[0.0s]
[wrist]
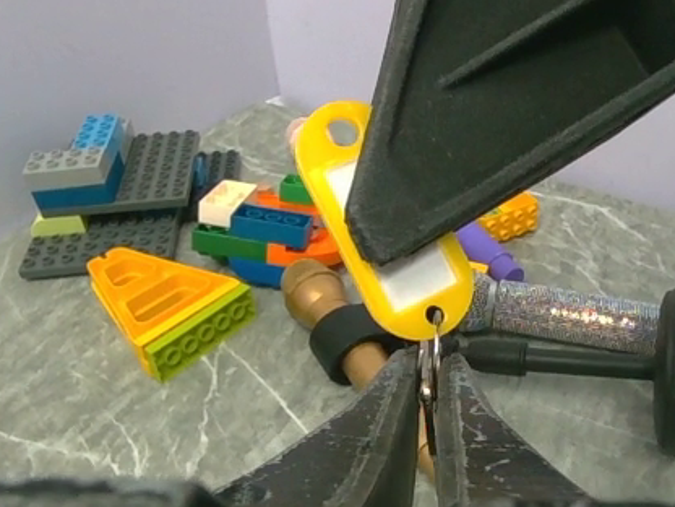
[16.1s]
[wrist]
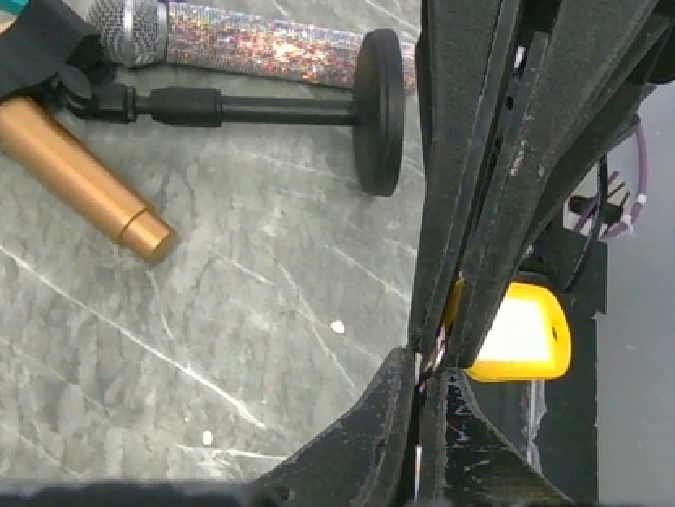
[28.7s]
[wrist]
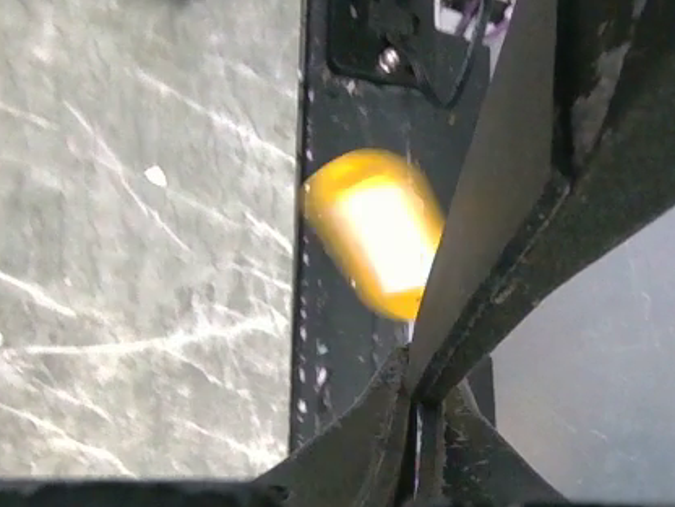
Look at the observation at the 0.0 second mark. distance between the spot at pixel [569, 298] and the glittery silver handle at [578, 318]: 1.8 centimetres
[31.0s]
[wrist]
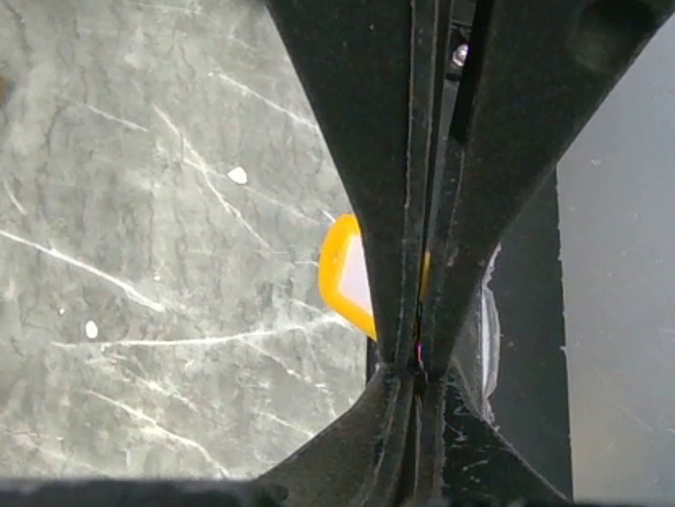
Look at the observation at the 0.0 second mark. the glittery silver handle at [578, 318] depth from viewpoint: 51.8 centimetres
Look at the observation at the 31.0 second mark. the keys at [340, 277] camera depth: 15.3 centimetres
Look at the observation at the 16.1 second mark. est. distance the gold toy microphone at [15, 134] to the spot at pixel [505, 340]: 37.5 centimetres
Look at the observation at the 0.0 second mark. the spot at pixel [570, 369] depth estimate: 46.1 centimetres
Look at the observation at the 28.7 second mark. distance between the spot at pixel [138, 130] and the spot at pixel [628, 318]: 32.4 centimetres
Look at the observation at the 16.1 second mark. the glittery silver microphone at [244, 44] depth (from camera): 51.1 centimetres
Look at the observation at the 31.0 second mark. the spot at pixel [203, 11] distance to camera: 41.1 centimetres
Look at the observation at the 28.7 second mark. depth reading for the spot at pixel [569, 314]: 43.7 centimetres
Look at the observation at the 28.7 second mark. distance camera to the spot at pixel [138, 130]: 38.7 centimetres
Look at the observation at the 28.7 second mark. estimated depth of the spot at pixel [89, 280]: 35.7 centimetres
